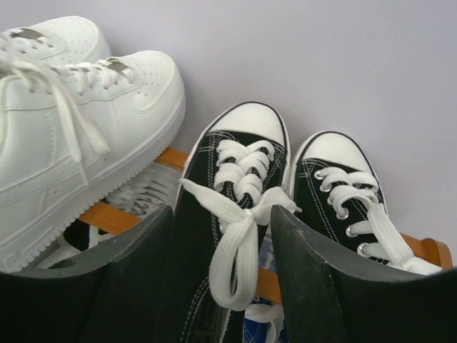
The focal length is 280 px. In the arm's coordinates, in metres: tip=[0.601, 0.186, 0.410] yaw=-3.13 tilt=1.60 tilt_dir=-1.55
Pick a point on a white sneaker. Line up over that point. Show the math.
White sneaker: pixel (83, 125)
Where the gripper would land: (221, 211)
Error right in the picture ≈ -0.094 m
Error up in the picture ≈ 0.065 m
Picture right, in the arm's axes = (cos(yaw), sin(yaw)) = (cos(-3.13), sin(-3.13)) = (-1.000, -0.012)
Picture up, in the arm's axes = (-sin(yaw), cos(yaw)) = (0.012, -1.000)
Move = error right × picture right + error up × picture up = -0.094 × (-1.000, -0.012) + 0.065 × (0.012, -1.000) = (0.095, -0.064) m
New position = tip + move = (0.601, 0.186) + (0.095, -0.064) = (0.696, 0.122) m
Distance to move = √(0.095² + (-0.064)²) = 0.115 m
Lined up to begin with (within 0.02 m)? 0.115 ≥ 0.02, so no
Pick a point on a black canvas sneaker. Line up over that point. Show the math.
Black canvas sneaker: pixel (237, 164)
Where the gripper would land: (221, 211)
Error right in the picture ≈ 0.014 m
Error up in the picture ≈ 0.056 m
Picture right, in the arm's axes = (cos(yaw), sin(yaw)) = (cos(-3.13), sin(-3.13)) = (-1.000, -0.012)
Picture up, in the arm's axes = (-sin(yaw), cos(yaw)) = (0.012, -1.000)
Move = error right × picture right + error up × picture up = 0.014 × (-1.000, -0.012) + 0.056 × (0.012, -1.000) = (-0.013, -0.056) m
New position = tip + move = (0.601, 0.186) + (-0.013, -0.056) = (0.588, 0.130) m
Distance to move = √((-0.013)² + (-0.056)²) = 0.057 m
Lined up to begin with (within 0.02 m)? 0.057 ≥ 0.02, so no
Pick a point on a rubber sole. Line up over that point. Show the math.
Rubber sole: pixel (18, 251)
Where the gripper would land: (221, 211)
Error right in the picture ≈ -0.130 m
Error up in the picture ≈ 0.002 m
Picture right, in the arm's axes = (cos(yaw), sin(yaw)) = (cos(-3.13), sin(-3.13)) = (-1.000, -0.012)
Picture up, in the arm's axes = (-sin(yaw), cos(yaw)) = (0.012, -1.000)
Move = error right × picture right + error up × picture up = -0.130 × (-1.000, -0.012) + 0.002 × (0.012, -1.000) = (0.130, 0.000) m
New position = tip + move = (0.601, 0.186) + (0.130, 0.000) = (0.731, 0.186) m
Distance to move = √(0.130² + 0.000²) = 0.130 m
Lined up to begin with (within 0.02 m)? 0.130 ≥ 0.02, so no
